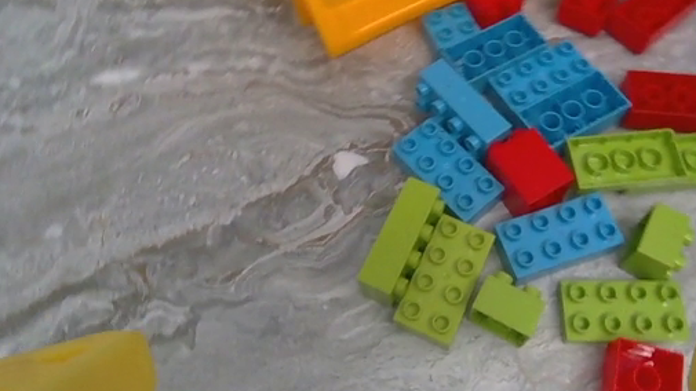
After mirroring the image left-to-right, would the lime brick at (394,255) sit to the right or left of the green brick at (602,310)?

Right

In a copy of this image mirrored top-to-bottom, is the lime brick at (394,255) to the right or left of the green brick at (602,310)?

Left

